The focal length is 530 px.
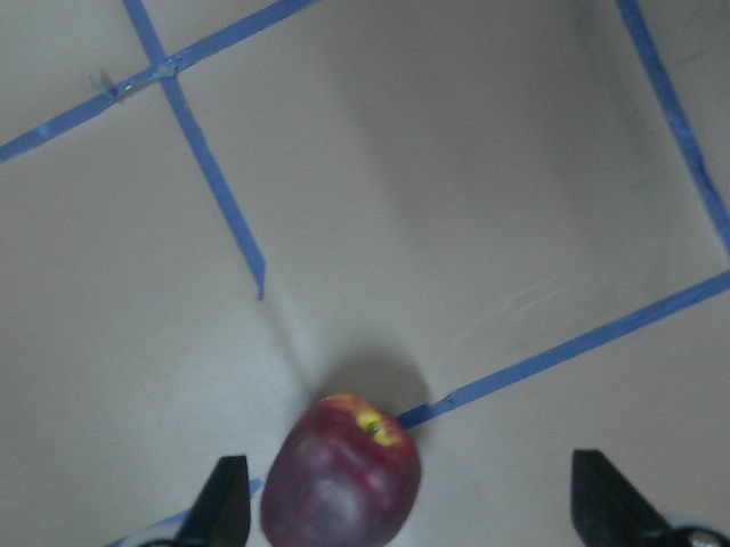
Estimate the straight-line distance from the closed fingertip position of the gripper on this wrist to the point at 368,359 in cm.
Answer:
14.1

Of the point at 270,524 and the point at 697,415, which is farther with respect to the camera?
the point at 697,415

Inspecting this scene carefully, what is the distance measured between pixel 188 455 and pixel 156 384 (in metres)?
0.046

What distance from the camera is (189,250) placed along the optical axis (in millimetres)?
298

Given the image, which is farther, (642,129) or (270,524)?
(642,129)

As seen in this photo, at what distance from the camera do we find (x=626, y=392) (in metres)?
0.297

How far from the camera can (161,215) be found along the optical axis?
0.971 ft

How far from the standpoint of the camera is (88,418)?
311mm

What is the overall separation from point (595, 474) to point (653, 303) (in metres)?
0.194

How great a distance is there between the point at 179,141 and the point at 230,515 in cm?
22.1

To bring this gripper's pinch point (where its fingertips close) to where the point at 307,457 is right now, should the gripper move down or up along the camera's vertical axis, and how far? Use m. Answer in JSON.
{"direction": "down", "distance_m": 0.026}

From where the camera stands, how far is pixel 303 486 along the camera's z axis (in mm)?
242

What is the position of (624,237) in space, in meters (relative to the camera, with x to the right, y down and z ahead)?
(0.140, -0.021, 0.288)

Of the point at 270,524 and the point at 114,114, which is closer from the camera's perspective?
the point at 270,524

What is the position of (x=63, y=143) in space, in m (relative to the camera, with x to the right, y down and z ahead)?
(-0.169, -0.074, 0.294)

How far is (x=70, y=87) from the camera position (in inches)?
11.39

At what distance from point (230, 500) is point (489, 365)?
19.9cm

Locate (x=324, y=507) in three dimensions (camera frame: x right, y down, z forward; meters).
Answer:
(-0.019, 0.105, 0.240)

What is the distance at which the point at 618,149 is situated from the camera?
283mm

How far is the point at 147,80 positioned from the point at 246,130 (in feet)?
0.197

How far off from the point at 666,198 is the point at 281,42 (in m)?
0.224

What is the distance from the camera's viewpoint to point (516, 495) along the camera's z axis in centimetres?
30.5

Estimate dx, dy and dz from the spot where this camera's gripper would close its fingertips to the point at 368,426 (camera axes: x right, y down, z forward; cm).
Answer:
(-1.1, 1.6, 9.8)

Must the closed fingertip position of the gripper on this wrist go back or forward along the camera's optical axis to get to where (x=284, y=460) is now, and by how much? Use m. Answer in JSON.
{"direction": "forward", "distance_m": 0.092}

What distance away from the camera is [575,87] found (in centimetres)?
28.1
